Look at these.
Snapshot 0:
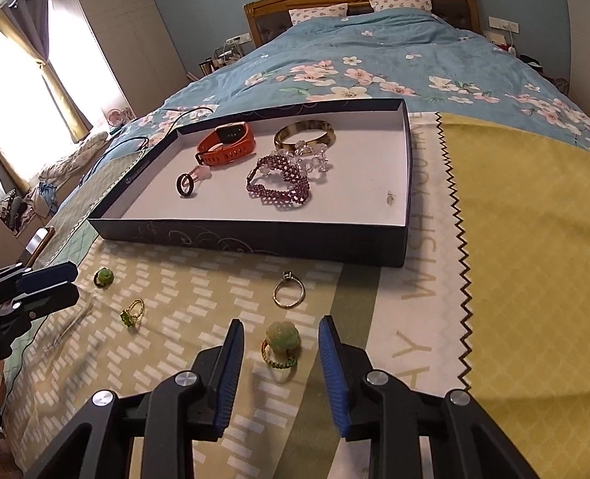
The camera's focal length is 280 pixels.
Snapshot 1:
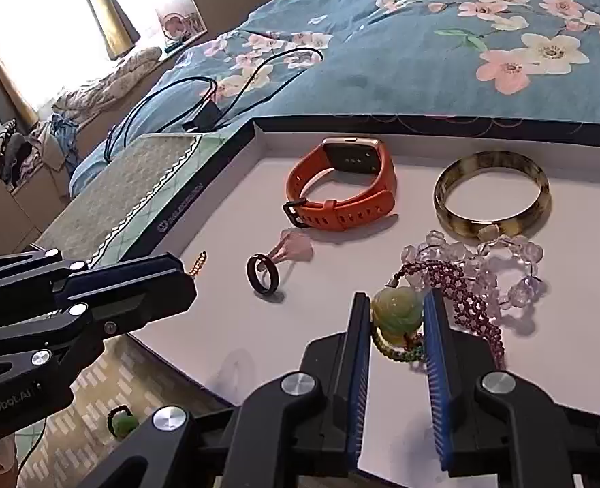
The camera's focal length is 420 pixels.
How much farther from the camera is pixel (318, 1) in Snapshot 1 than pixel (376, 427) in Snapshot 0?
0.985 metres.
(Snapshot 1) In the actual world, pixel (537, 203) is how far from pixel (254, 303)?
Roughly 0.155 metres.
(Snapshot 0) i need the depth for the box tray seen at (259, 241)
Roughly 0.171 metres.
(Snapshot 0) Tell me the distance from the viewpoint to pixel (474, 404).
Roughly 0.058 metres.
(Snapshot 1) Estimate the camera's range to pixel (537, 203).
Roughly 0.176 metres.
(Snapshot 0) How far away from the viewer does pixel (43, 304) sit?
Roughly 0.127 metres.
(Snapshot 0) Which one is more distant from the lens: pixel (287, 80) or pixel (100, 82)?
Pixel (100, 82).
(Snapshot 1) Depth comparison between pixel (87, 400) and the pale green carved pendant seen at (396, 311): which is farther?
Pixel (87, 400).
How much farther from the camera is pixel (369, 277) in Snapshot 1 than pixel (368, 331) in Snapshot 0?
0.076 metres.
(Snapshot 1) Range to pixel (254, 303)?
Roughly 0.227 metres.
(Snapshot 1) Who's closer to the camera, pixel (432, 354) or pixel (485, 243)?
Pixel (432, 354).
